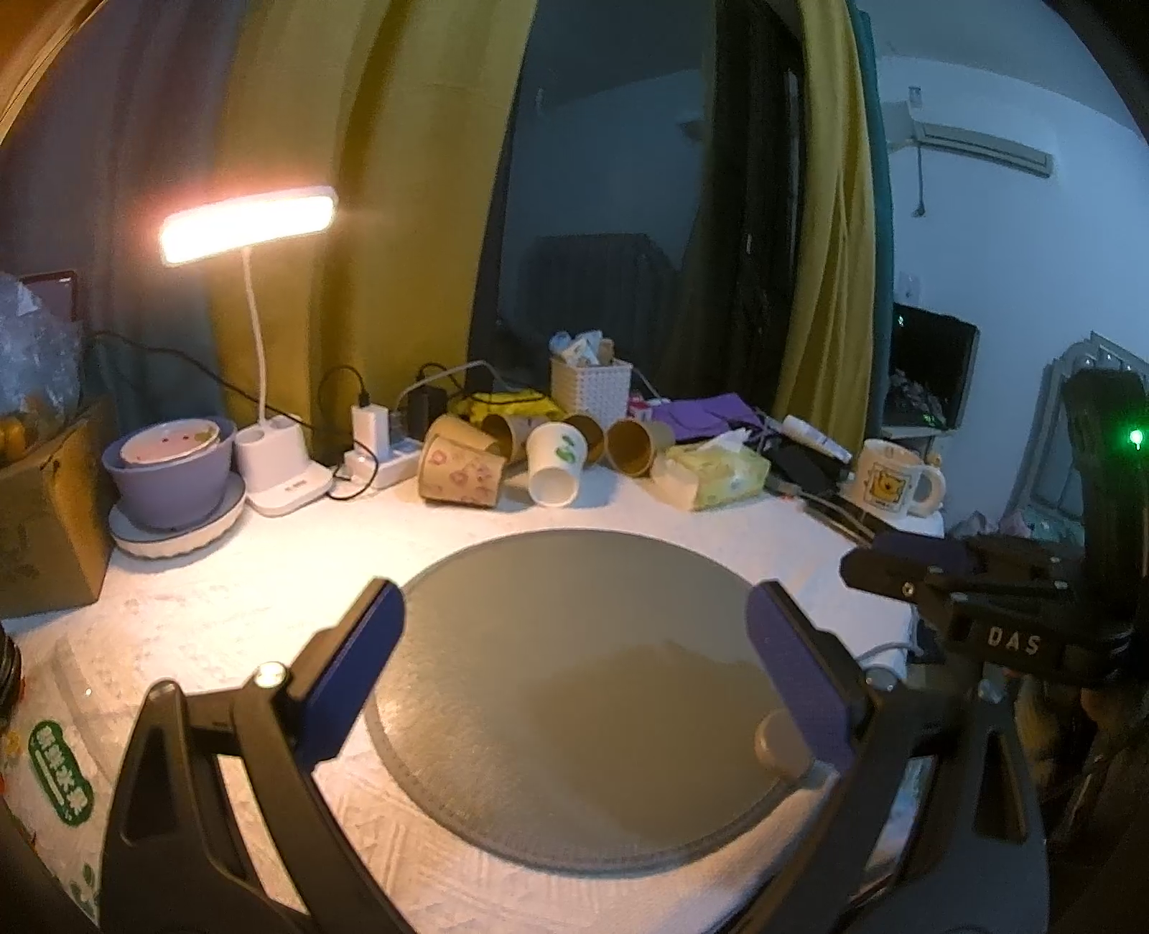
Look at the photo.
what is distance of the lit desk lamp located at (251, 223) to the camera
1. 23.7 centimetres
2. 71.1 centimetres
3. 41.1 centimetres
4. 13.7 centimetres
1. 23.7 centimetres
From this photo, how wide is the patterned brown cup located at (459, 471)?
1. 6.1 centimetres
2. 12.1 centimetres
1. 6.1 centimetres
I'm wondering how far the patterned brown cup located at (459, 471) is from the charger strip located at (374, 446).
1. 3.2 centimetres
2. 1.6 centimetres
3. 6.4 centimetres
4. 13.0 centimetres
4. 13.0 centimetres
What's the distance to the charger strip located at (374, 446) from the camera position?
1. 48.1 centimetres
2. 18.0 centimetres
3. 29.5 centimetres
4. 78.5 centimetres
1. 48.1 centimetres
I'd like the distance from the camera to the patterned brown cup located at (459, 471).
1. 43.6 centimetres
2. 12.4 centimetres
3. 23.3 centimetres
1. 43.6 centimetres
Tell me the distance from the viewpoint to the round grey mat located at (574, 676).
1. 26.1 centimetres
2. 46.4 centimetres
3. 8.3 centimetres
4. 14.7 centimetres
1. 26.1 centimetres
